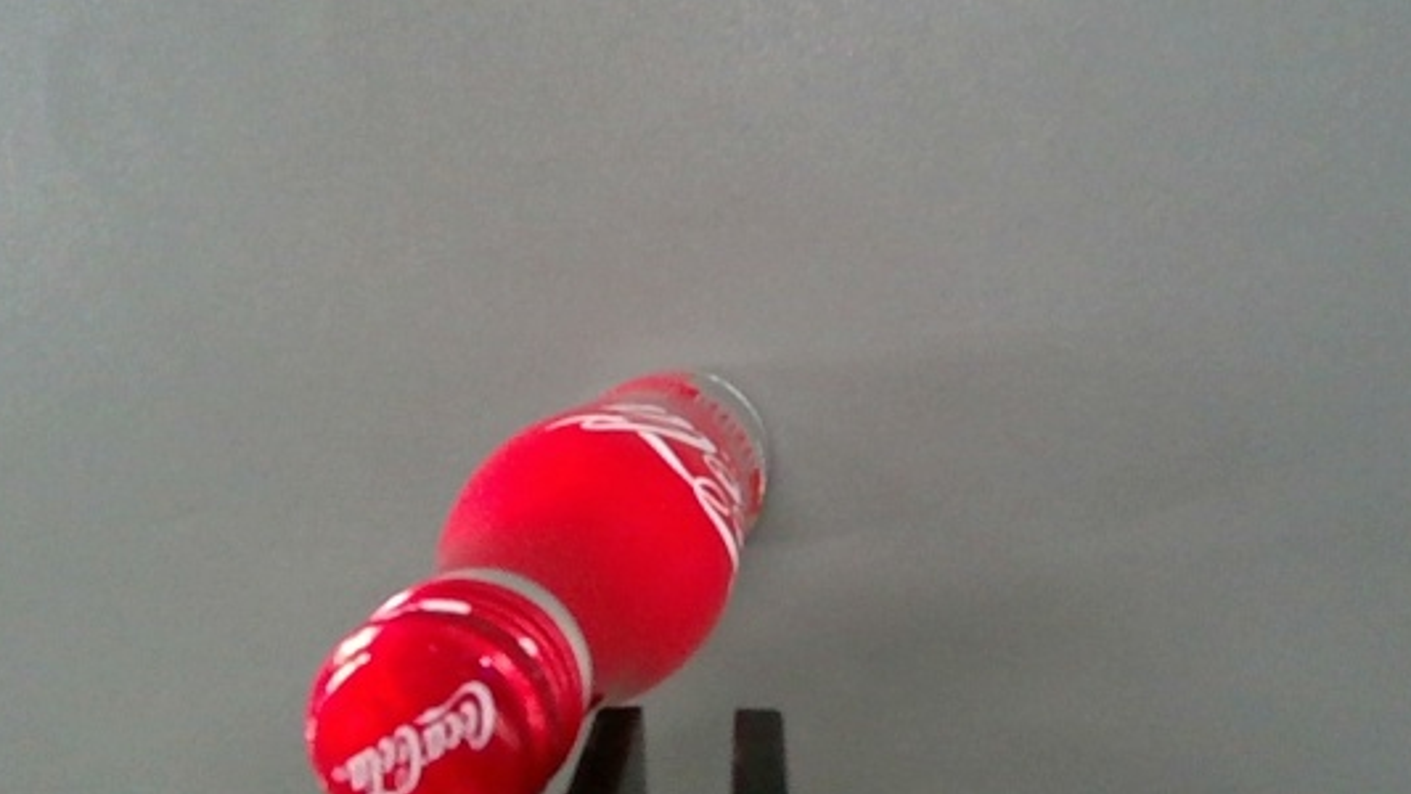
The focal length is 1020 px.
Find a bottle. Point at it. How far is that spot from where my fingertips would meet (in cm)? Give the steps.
Where the fingertips would meet: pixel (673, 767), depth ≈ 15.5 cm
Bottle: pixel (594, 541), depth ≈ 14.8 cm
Forward = object depth - fingertip depth = 14.8 - 15.5 = -0.7 cm
Right of the fingertips ≈ -1.1 cm
Down from the fingertips ≈ -3.5 cm
Total distance = √(forward² + right² + down²) = √((-0.7)² + (-1.1)² + (-3.5)²) = 3.7 cm
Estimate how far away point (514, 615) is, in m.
0.118
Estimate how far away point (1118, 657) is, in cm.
29.5
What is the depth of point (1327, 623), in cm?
29.1
